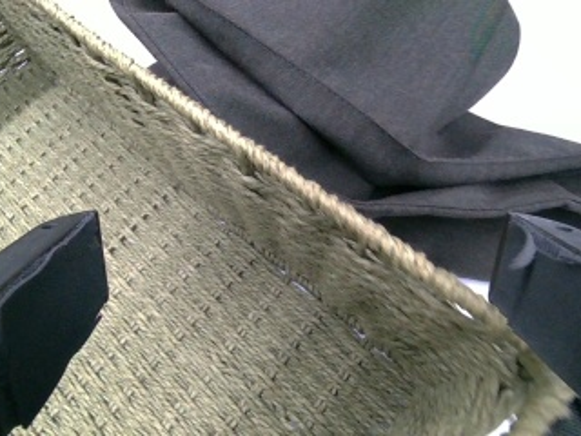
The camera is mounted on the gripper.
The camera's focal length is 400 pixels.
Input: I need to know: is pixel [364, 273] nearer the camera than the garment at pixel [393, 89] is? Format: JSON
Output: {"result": true}
